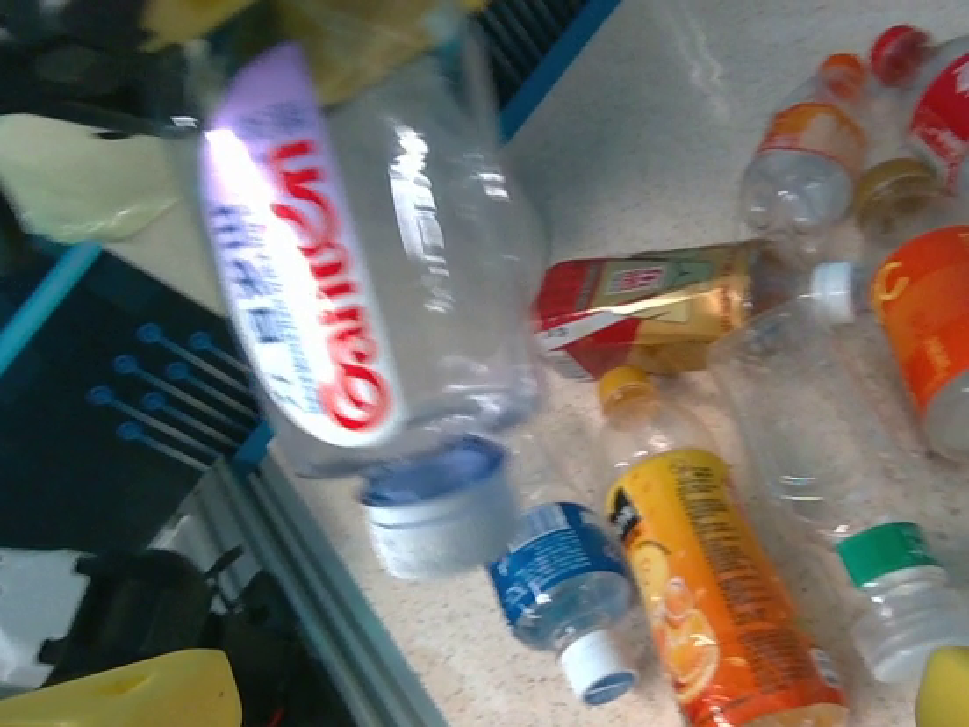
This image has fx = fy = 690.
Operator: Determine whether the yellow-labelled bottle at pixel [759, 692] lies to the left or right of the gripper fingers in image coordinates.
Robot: right
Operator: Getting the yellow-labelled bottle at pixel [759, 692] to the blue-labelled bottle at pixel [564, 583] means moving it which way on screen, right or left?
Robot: left
